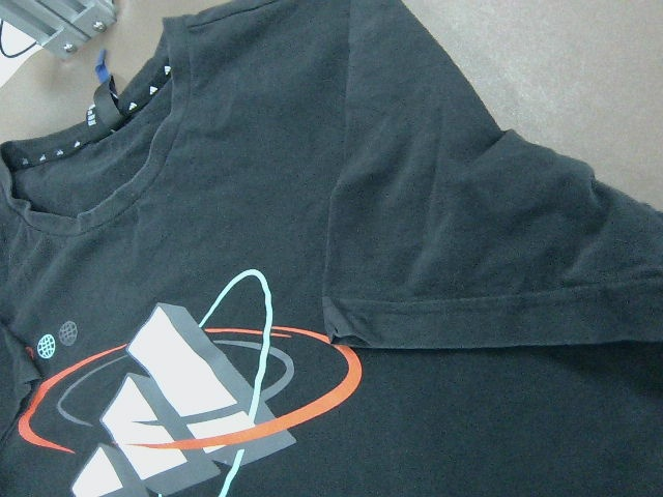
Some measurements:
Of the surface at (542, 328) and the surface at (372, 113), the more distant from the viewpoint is the surface at (372, 113).
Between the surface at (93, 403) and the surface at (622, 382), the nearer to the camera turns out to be the surface at (622, 382).
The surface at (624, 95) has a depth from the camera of 24 cm.
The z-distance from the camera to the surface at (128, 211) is 34 cm.
